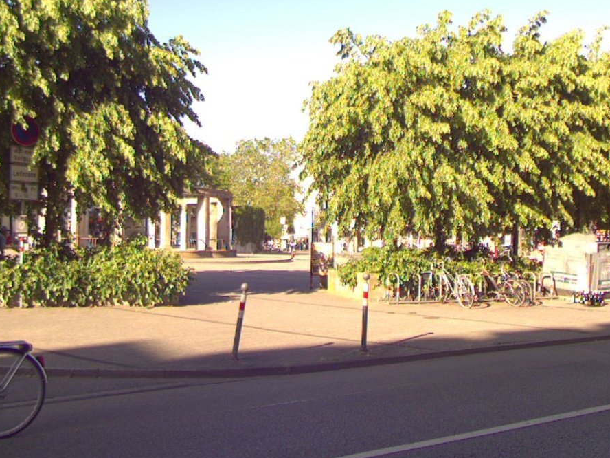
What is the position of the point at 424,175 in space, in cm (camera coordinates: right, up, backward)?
(277, 121, -1595)

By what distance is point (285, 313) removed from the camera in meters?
12.8

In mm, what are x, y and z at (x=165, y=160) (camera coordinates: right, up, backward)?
(-2936, 1385, -14064)

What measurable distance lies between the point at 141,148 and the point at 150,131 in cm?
59

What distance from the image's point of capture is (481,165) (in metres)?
16.3

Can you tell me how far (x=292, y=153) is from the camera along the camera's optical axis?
17.7 metres

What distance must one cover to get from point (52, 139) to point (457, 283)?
9136 mm

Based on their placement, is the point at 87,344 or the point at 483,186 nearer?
the point at 87,344

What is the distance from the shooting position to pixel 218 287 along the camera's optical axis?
1697cm

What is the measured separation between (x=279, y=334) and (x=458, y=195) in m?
7.47

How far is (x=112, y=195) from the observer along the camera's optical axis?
14234 millimetres

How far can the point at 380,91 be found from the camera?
15.4m

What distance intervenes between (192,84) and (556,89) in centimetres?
987

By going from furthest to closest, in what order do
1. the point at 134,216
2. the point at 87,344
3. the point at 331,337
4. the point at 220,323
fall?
the point at 134,216
the point at 220,323
the point at 331,337
the point at 87,344

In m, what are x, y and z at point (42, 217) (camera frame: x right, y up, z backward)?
(-5.68, 0.23, -14.34)

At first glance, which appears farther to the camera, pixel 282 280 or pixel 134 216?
pixel 282 280

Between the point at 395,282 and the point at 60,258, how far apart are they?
7.38m

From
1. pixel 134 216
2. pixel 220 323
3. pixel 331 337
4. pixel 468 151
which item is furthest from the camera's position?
pixel 468 151

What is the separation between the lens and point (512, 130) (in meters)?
17.4

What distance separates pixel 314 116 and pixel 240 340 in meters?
7.85

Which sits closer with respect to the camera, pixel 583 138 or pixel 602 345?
pixel 602 345

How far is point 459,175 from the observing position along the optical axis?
635 inches

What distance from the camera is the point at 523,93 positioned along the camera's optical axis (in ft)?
56.6
